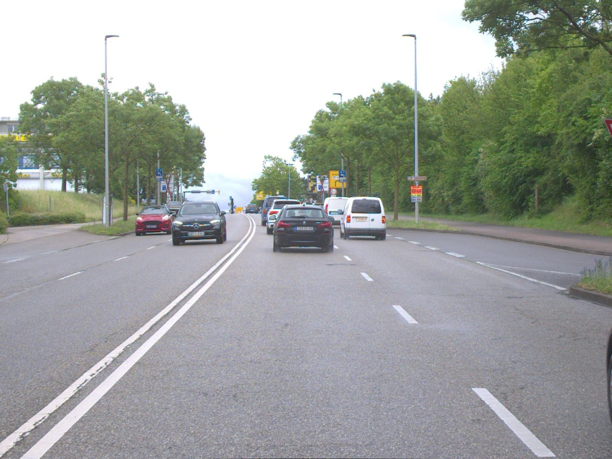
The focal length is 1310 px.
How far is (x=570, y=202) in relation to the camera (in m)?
63.6

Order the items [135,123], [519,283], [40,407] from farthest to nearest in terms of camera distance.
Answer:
[135,123], [519,283], [40,407]

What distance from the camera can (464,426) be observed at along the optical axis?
9.25 metres

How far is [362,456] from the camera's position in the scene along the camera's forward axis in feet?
26.6

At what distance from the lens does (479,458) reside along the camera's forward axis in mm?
8102

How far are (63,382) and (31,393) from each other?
0.65m

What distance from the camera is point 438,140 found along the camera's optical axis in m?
74.3

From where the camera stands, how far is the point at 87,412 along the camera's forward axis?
9874 mm

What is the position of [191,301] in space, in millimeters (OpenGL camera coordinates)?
(-1798, -1126, -20631)

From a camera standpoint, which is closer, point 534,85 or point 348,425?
point 348,425

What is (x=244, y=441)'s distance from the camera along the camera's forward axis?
8.55 m

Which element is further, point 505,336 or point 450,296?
point 450,296

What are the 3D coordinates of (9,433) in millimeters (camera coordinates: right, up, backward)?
(-2027, -1387, -8973)

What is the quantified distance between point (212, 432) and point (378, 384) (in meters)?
2.57

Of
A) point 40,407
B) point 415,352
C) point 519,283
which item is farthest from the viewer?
point 519,283

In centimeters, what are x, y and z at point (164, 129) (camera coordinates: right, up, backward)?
(-817, 573, -7557)

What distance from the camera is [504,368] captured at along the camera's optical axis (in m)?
12.7

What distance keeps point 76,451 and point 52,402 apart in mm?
2095

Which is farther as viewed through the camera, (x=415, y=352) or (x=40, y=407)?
(x=415, y=352)

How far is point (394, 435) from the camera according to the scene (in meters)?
8.78

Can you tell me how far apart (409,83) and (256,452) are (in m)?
68.1

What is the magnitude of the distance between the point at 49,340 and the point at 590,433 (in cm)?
782

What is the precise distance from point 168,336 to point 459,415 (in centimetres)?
623
